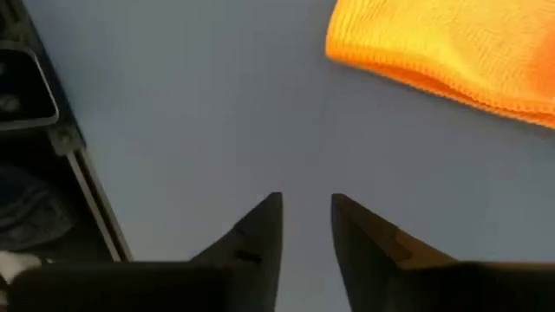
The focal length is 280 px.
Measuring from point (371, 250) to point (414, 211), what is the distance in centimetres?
9.1

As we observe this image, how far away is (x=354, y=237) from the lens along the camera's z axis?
0.260ft

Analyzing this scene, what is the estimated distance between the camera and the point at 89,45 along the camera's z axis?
0.174 meters

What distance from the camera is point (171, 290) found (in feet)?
0.114

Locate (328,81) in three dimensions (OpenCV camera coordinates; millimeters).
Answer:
(25, -38, 141)

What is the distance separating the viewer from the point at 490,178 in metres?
0.132

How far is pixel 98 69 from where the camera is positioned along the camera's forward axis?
176 mm

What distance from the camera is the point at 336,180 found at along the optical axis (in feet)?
0.499

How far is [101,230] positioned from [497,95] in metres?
0.267

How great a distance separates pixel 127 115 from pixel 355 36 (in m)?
0.144

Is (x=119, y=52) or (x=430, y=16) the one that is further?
(x=119, y=52)

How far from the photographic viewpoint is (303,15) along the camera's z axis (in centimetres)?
13.6

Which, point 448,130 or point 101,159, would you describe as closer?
point 448,130

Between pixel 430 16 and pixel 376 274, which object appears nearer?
pixel 376 274

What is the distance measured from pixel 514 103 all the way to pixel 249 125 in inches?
4.95

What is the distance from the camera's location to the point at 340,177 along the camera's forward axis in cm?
15.1

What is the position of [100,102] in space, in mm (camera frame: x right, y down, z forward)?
(-116, -36, 182)

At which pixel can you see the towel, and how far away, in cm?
(451, 48), 12.4 cm
